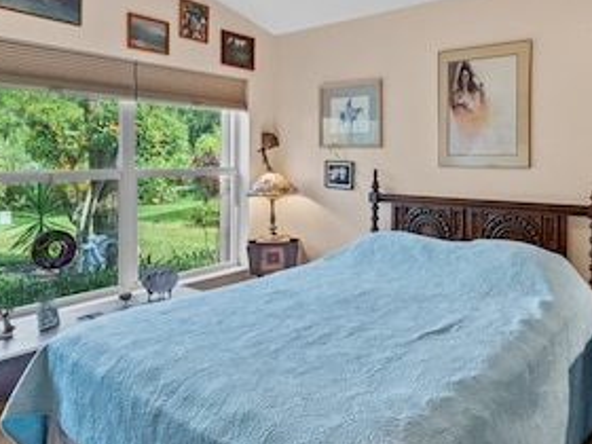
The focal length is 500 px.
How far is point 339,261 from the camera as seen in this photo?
308 centimetres

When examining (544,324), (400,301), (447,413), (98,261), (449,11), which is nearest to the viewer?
(447,413)

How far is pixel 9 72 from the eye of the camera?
304 centimetres

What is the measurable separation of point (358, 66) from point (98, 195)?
2.03m

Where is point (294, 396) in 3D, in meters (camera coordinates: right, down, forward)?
(0.02, 0.48, 1.49)

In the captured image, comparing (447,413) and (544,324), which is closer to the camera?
(447,413)

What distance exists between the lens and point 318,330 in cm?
202

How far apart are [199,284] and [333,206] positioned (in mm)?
1171

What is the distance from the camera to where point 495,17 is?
2.86 metres

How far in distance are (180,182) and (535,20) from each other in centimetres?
278

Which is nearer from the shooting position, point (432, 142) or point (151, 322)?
point (151, 322)

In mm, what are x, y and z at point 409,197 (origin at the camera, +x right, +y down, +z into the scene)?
(819, -181, 3433)

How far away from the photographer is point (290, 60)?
13.6ft

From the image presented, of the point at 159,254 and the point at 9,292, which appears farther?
the point at 159,254

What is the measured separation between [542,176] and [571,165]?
18cm

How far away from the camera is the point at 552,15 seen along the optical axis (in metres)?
2.62

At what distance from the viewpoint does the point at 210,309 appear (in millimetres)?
2305

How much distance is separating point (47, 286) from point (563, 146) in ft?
10.8

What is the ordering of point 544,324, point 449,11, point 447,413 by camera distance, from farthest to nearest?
point 449,11 > point 544,324 > point 447,413

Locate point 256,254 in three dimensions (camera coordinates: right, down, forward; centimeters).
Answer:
(-26, 23, 398)

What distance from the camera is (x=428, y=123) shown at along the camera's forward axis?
3296 mm

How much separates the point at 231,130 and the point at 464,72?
79.9 inches

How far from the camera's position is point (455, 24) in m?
3.06
